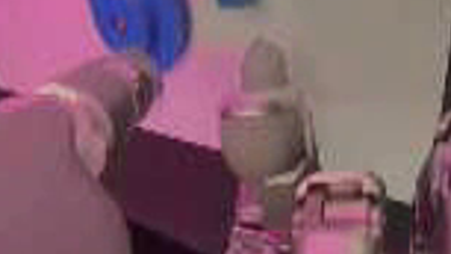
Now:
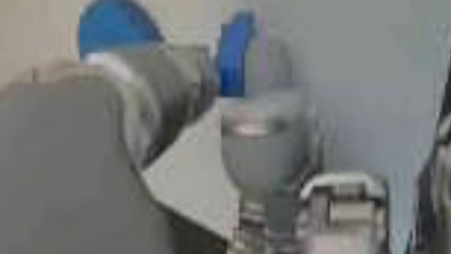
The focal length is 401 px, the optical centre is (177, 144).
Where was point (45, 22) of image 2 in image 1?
out of view
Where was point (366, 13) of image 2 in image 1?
out of view
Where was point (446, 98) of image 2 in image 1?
out of view
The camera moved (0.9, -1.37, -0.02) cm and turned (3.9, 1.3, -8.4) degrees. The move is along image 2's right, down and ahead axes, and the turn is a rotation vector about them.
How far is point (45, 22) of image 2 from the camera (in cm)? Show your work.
In image 1: out of view, so can't triangulate
Depth ~ 24.1 cm
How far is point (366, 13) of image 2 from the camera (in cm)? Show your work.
In image 1: out of view, so can't triangulate
Depth ~ 11.4 cm
